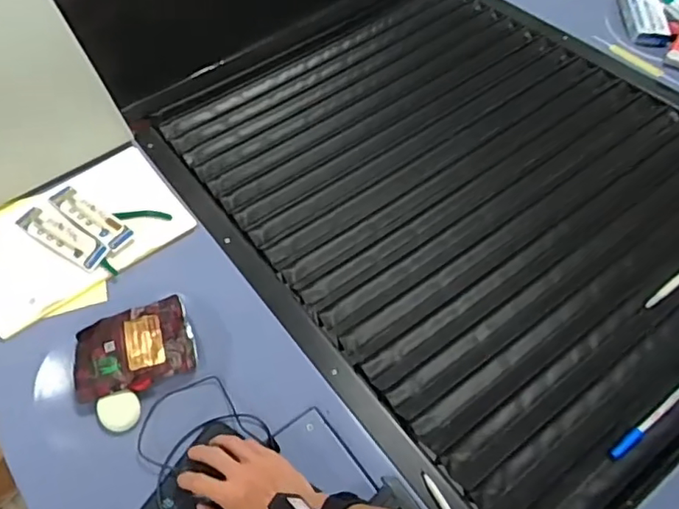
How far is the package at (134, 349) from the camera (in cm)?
78.1
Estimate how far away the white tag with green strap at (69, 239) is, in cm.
88.1
